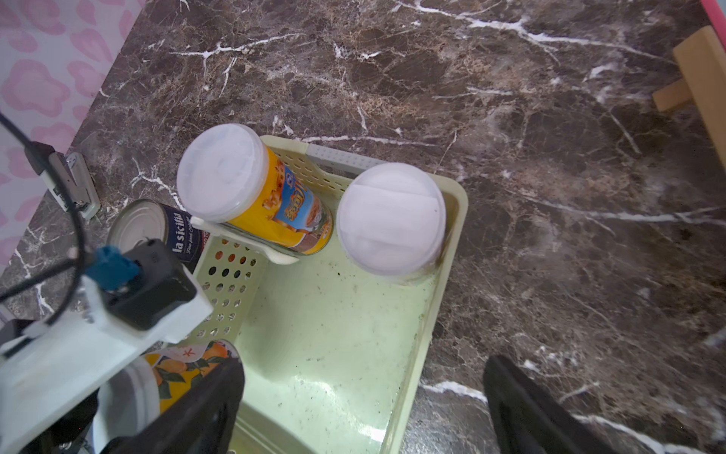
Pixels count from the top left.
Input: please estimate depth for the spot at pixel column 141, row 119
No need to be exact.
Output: The camera is 45cm from the spot at pixel column 141, row 119.
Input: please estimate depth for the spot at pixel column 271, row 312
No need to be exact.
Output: The camera is 29cm from the spot at pixel column 271, row 312.
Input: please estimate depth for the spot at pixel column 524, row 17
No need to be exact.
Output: The camera is 29cm from the spot at pixel column 524, row 17.
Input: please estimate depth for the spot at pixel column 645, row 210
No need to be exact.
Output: The camera is 22cm from the spot at pixel column 645, row 210.
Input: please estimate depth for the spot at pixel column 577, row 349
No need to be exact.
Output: The camera is 21cm from the spot at pixel column 577, row 349.
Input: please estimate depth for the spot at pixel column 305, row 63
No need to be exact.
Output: The camera is 37cm from the spot at pixel column 305, row 63.
